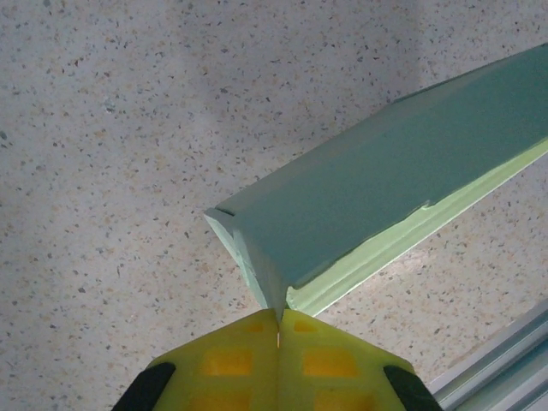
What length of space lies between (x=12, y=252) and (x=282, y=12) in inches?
9.06

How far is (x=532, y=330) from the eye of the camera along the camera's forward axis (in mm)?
257

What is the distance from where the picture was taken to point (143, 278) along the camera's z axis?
0.213m

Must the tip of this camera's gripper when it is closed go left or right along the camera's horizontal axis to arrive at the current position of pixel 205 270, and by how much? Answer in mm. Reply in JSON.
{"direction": "left", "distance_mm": 46}

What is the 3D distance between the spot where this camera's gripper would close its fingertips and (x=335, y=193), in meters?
0.047

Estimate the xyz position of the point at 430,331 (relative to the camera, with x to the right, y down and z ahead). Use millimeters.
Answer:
(115, 93, 243)

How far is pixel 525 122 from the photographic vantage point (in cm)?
11.8

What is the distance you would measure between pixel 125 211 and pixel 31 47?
0.375 ft

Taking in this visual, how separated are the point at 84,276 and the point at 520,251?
311 mm

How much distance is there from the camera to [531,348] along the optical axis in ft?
0.854

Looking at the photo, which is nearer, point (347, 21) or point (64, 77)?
point (64, 77)

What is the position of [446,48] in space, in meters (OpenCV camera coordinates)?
(0.126, -0.114, 0.241)

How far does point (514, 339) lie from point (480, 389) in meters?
0.046

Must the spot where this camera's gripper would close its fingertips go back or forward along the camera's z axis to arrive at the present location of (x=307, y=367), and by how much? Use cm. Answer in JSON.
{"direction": "back", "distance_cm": 2.4}

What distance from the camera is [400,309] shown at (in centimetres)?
23.9

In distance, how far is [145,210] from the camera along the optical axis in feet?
0.697

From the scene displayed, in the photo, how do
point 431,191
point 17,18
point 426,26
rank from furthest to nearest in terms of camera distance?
point 426,26
point 17,18
point 431,191

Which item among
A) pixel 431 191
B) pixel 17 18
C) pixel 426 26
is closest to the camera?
pixel 431 191

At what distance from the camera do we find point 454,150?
11.5cm

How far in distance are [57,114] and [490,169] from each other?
230 millimetres

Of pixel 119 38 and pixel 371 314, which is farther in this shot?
pixel 371 314

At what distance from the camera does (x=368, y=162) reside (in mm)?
118

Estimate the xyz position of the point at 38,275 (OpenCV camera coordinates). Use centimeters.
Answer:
(-14.6, 4.3, 20.4)

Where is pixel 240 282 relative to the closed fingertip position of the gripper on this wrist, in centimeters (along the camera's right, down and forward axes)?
(-2.4, 1.7, 12.9)

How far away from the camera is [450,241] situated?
244 mm

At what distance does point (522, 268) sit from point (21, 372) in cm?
35.4
